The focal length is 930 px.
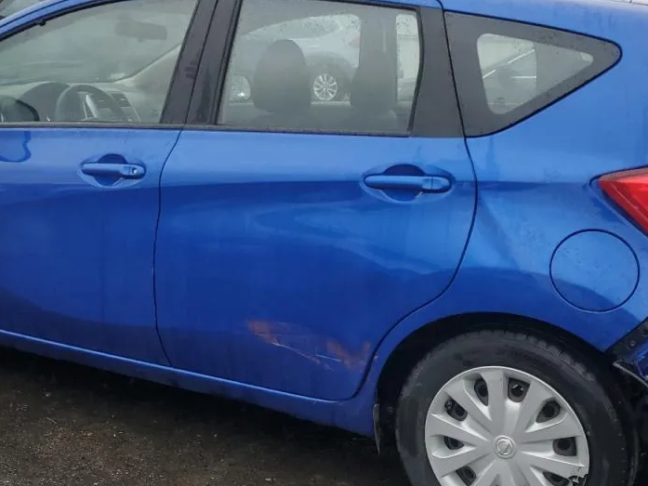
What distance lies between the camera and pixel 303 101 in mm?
2991

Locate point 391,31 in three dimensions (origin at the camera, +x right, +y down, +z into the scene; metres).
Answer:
(0.21, -0.66, 2.89)

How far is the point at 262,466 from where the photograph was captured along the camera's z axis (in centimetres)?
330

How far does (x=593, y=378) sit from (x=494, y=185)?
596 mm

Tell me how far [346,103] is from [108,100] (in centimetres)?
95

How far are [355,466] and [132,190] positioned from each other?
4.09ft

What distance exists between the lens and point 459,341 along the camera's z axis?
8.91ft

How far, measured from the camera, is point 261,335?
3.00 metres

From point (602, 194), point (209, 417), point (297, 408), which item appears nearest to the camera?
point (602, 194)

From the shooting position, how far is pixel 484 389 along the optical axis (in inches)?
107

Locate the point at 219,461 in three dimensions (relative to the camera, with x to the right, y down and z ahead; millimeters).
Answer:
(-370, 774, 3318)

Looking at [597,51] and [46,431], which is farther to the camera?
[46,431]

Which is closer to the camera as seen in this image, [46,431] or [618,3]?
[618,3]

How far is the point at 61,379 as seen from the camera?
399 centimetres

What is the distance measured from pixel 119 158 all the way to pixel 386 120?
95cm

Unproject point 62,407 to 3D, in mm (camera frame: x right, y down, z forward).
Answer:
(-1044, 656, 3721)

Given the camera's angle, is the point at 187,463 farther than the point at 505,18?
Yes

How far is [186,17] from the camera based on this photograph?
321 centimetres

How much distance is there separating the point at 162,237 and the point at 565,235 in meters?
1.31

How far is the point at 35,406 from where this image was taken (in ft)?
12.2

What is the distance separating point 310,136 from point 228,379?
0.87 metres

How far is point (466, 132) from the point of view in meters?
2.70

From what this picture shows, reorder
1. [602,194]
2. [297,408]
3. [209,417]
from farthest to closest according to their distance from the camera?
[209,417]
[297,408]
[602,194]
